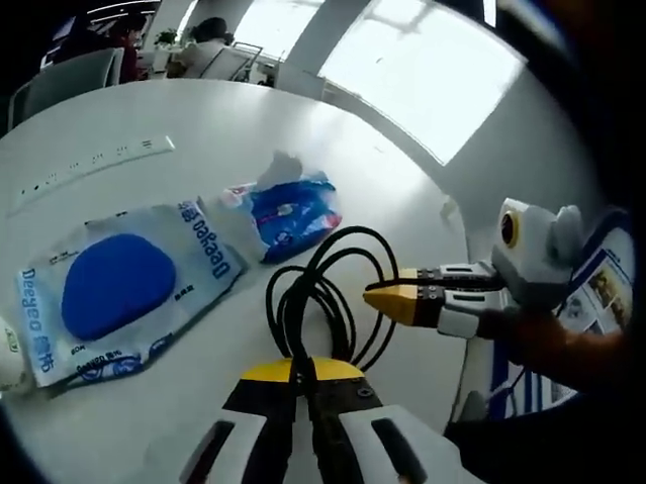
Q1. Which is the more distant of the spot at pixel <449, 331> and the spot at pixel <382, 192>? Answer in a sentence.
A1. Of the spot at pixel <449, 331> and the spot at pixel <382, 192>, the one farther from the camera is the spot at pixel <382, 192>.

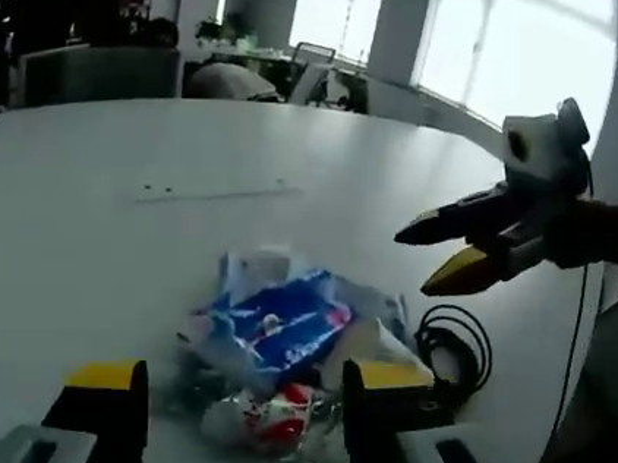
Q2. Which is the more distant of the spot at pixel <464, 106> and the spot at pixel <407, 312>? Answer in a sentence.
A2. Of the spot at pixel <464, 106> and the spot at pixel <407, 312>, the one farther from the camera is the spot at pixel <464, 106>.

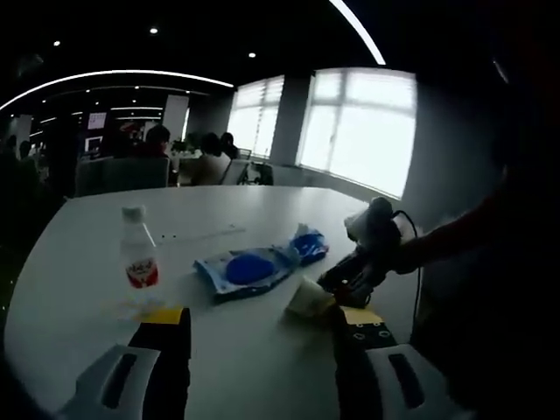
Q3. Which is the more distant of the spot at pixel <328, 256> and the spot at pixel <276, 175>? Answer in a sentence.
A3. Of the spot at pixel <328, 256> and the spot at pixel <276, 175>, the one farther from the camera is the spot at pixel <276, 175>.

